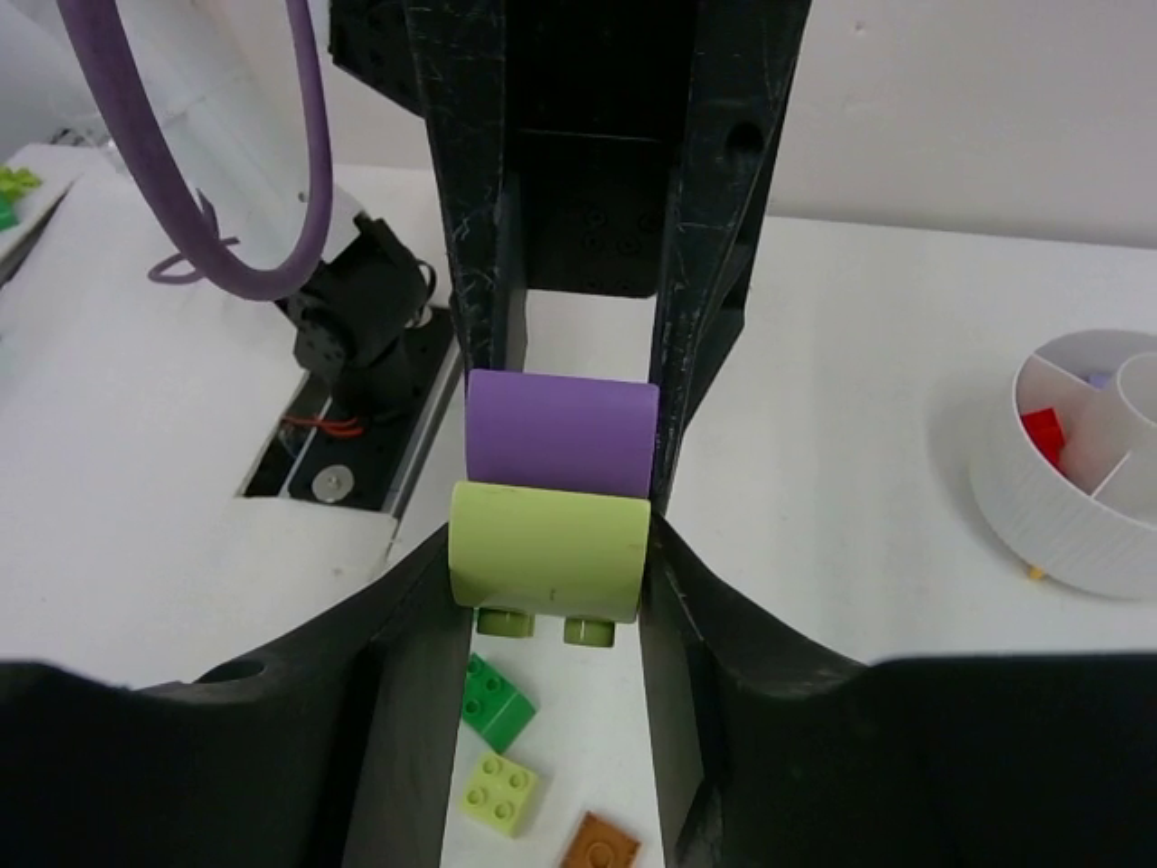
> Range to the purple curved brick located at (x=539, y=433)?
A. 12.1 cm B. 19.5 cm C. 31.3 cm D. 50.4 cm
A. 12.1 cm
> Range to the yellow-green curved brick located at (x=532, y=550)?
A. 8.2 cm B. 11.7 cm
B. 11.7 cm
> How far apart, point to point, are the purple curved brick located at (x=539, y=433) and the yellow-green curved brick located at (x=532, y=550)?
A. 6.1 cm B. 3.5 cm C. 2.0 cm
C. 2.0 cm
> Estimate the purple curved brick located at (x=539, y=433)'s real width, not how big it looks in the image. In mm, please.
19 mm.
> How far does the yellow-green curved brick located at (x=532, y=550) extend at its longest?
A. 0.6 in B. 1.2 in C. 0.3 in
B. 1.2 in
